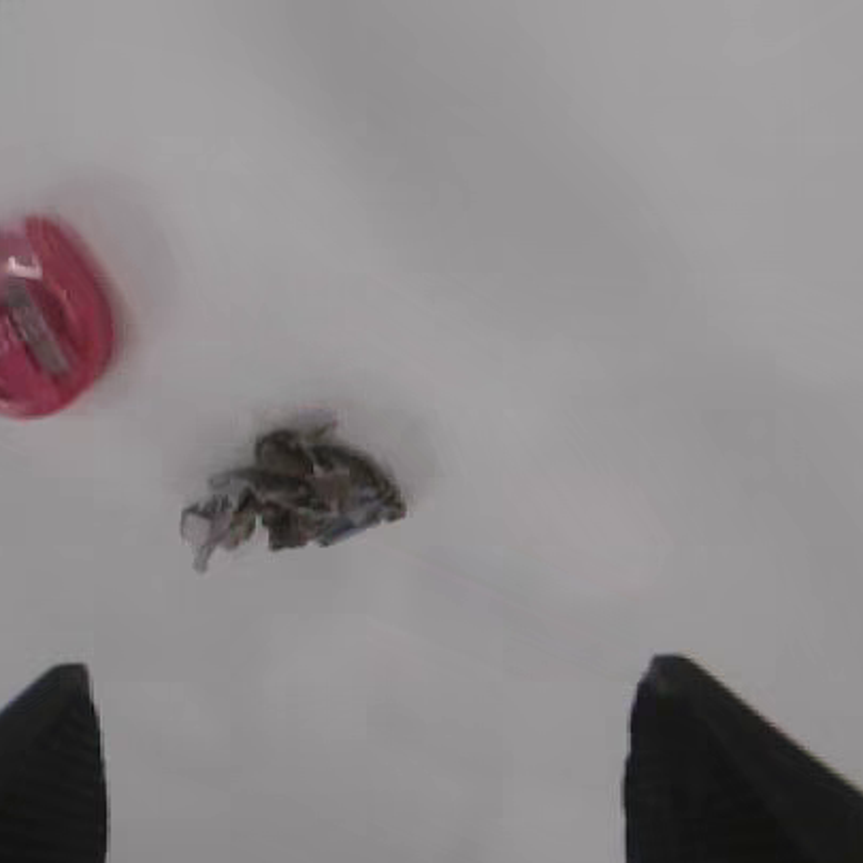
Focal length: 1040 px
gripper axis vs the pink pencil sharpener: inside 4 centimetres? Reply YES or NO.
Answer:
NO
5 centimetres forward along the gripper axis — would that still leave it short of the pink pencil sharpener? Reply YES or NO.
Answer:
YES
